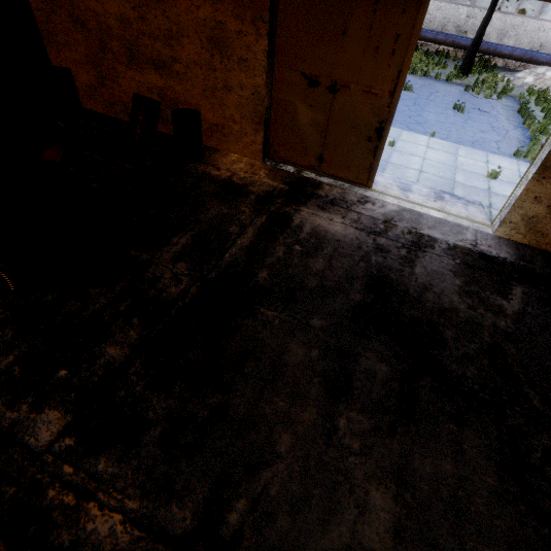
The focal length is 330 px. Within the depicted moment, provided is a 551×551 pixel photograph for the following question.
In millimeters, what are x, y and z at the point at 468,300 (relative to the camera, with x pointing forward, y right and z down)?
(5436, 3317, 418)

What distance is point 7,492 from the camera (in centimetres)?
329

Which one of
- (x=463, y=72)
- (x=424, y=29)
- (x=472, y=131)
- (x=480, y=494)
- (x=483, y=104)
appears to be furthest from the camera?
(x=424, y=29)

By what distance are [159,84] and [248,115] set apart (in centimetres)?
242

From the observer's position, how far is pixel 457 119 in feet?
43.0

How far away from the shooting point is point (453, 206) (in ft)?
25.6

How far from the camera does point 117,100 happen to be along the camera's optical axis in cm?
895

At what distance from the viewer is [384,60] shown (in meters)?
6.04

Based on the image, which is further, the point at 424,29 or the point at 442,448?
the point at 424,29

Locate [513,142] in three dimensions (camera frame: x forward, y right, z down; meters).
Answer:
(11.82, 8.99, -5.02)

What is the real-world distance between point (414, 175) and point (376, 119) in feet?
10.7

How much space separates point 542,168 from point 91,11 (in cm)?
1005

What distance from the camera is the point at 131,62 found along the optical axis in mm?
8060

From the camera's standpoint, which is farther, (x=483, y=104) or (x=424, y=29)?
(x=424, y=29)

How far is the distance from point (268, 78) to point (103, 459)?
7.19 meters

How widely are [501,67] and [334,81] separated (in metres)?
23.0

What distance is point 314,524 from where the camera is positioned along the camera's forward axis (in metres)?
3.20

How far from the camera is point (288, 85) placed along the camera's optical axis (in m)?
7.10

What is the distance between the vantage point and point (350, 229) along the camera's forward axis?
21.6 ft

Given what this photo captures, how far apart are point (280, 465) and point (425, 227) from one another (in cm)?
552

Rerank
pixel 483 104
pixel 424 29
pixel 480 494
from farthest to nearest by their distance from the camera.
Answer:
1. pixel 424 29
2. pixel 483 104
3. pixel 480 494

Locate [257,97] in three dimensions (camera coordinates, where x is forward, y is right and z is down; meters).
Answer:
(7.25, -0.35, -3.91)
